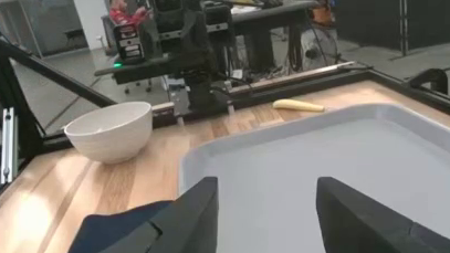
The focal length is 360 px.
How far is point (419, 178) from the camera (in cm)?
40.5
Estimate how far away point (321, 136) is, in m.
0.56
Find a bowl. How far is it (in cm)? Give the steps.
Location: (108, 135)
Endpoints: (73, 144), (151, 125)
Apparent span = sqrt((151 - 73)^2 + (144 - 125)^2) = 80 px
Physical span: about 13.0 cm
Depth = focal length * physical span / apparent span = 360 * 13.0 / 80 = 58.5 cm
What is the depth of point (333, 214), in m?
0.09
